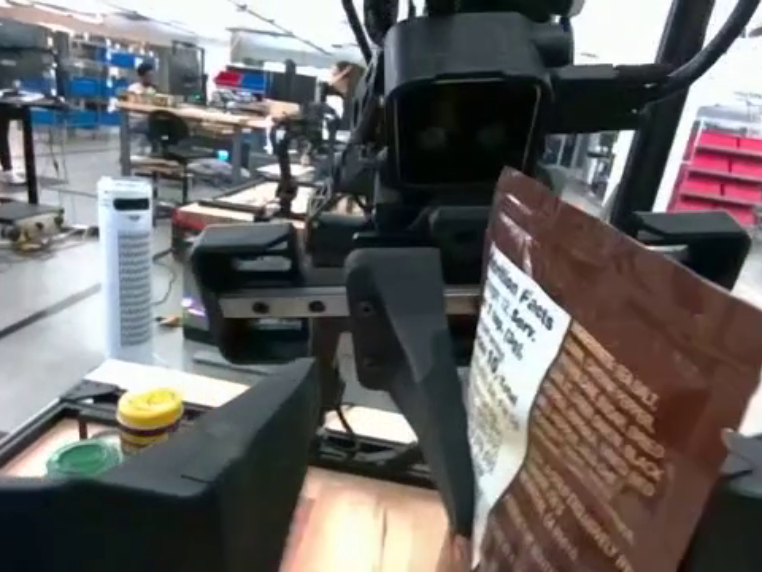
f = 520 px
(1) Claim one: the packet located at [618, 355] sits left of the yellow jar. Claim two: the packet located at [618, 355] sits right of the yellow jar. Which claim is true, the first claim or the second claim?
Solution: the second claim
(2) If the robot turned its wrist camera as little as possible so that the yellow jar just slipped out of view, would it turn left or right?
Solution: right
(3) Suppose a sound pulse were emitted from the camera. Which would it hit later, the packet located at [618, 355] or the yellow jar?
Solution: the yellow jar
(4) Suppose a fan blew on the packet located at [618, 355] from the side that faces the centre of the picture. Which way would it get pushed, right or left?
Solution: right
